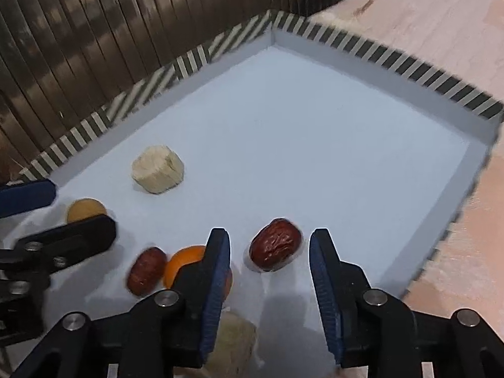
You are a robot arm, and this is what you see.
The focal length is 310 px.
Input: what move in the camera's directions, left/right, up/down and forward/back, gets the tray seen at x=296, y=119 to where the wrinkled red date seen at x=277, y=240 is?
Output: Left 1.7 centimetres; down 6.7 centimetres; back 7.6 centimetres
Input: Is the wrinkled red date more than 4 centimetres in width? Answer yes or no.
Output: No
